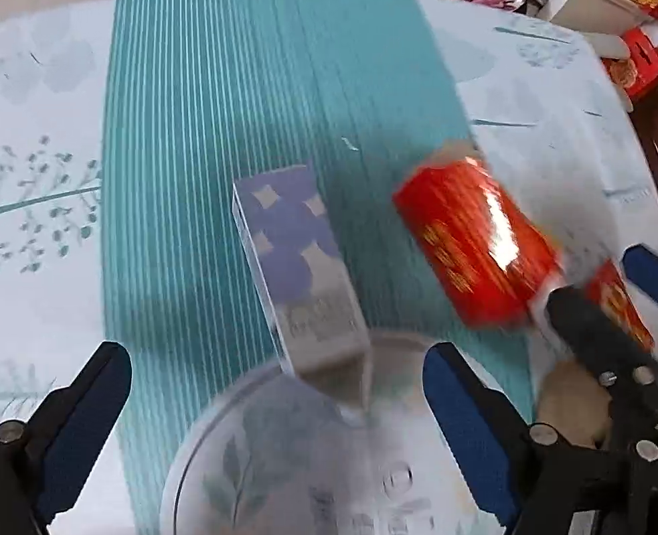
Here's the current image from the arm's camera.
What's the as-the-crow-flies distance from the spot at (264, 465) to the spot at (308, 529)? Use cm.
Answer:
4.2 cm
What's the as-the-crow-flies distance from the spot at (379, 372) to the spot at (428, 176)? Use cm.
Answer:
9.9 cm
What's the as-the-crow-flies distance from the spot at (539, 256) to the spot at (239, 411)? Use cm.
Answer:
15.9 cm
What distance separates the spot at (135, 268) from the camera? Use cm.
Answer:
It's roughly 18.1 cm from the lens.
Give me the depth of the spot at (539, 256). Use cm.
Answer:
That's 18.1 cm.
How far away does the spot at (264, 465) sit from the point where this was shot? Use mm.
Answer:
Approximately 177 mm.
